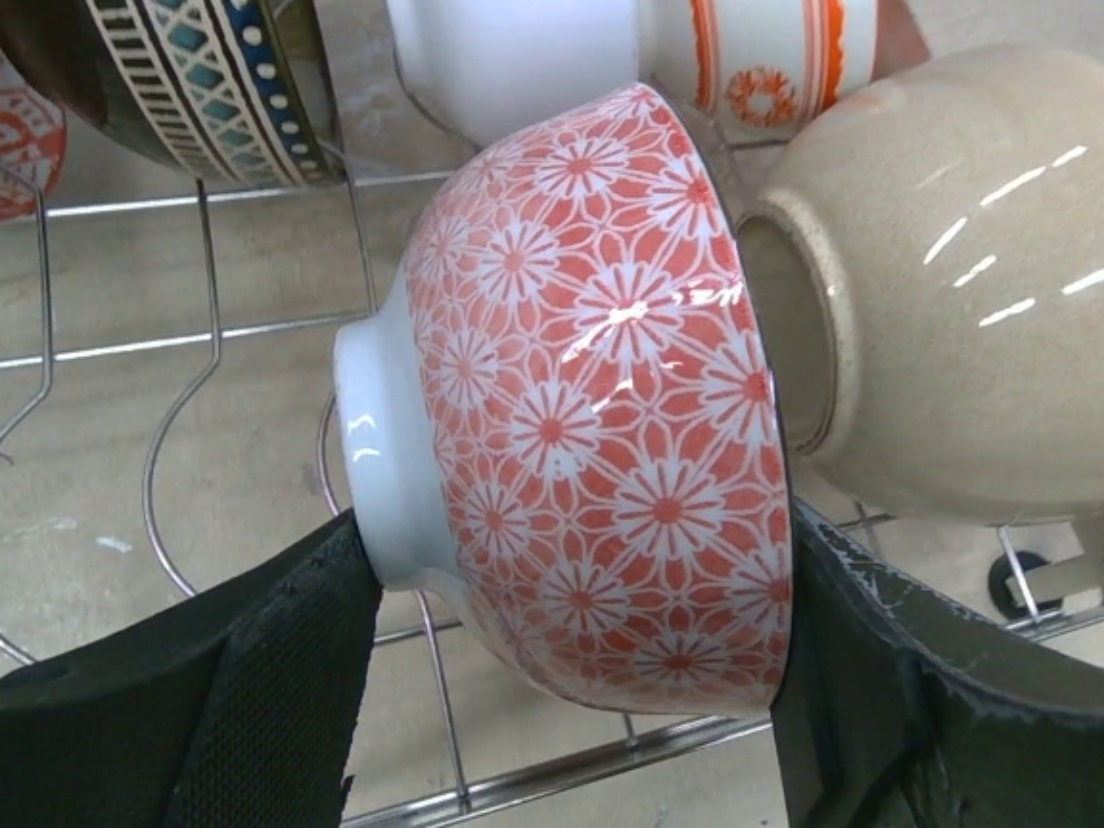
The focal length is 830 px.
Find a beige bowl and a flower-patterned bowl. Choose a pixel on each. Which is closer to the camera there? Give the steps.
Beige bowl: at (974, 238), depth: about 15.3 cm
Flower-patterned bowl: at (558, 388), depth: about 10.1 cm
Comparison: 10.1 < 15.3
Closer: flower-patterned bowl
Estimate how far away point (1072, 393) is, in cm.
15.4
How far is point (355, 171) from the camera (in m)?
0.283
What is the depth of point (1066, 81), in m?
0.159
